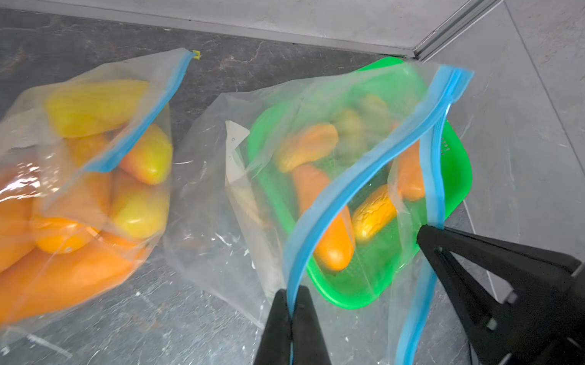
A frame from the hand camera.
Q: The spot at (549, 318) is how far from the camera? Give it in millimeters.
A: Around 125 mm.
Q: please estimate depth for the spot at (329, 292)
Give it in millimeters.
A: I'd say 322 mm.
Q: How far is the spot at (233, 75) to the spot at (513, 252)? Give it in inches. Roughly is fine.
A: ~17 in
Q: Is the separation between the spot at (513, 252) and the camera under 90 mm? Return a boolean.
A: false
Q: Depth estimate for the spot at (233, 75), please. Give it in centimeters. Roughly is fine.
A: 43 cm.
